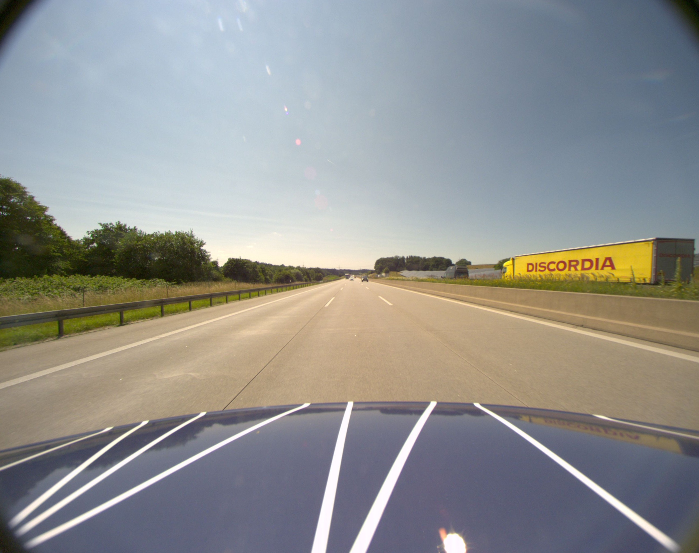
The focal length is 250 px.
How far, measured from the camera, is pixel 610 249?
18846 mm

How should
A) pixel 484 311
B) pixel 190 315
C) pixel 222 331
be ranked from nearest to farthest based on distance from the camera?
pixel 222 331
pixel 484 311
pixel 190 315

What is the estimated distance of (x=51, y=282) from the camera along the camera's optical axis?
19.6 m

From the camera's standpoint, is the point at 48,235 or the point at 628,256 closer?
the point at 628,256

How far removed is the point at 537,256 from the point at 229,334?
3028 cm

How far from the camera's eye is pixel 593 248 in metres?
20.1

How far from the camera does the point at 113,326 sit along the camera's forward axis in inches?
377

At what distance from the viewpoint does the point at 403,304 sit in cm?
1408

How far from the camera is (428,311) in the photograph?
11196 mm

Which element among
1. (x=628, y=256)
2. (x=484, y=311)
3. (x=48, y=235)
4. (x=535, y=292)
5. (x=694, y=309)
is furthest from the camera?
(x=48, y=235)

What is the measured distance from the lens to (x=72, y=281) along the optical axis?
21.8m

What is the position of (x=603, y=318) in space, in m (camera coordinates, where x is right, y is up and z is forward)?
(6.35, -0.98, 6.18)

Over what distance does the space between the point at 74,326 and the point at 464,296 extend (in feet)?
57.5

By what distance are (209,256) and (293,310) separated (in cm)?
2994

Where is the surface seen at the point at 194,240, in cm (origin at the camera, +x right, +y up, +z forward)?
(-2139, 531, 3356)

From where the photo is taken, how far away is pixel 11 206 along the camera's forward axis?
23.0 metres

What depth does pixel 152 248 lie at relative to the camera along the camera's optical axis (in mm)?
34636

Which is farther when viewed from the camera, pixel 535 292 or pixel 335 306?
pixel 335 306

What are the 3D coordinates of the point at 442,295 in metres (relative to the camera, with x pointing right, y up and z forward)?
(6.39, -1.14, 17.06)

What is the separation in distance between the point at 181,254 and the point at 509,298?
116 ft

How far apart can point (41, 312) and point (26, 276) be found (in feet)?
70.2

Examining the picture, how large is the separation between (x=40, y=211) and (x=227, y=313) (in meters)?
31.1

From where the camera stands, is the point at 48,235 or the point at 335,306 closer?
the point at 335,306
